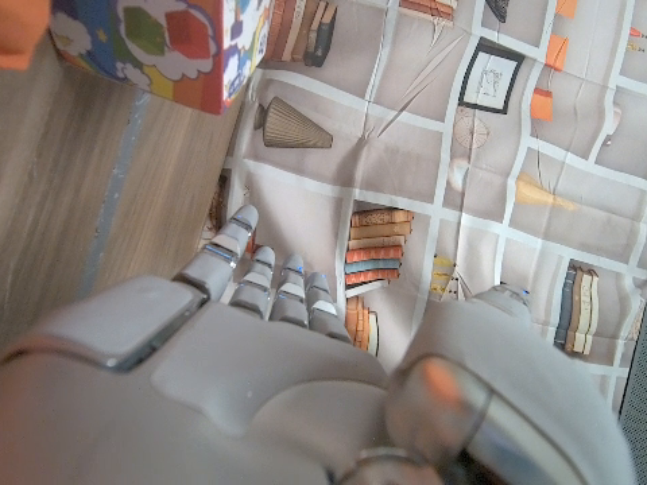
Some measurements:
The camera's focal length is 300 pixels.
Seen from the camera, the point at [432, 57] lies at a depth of 22 inches.
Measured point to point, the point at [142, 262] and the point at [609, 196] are 32 inches apart.
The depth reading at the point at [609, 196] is 24 inches.
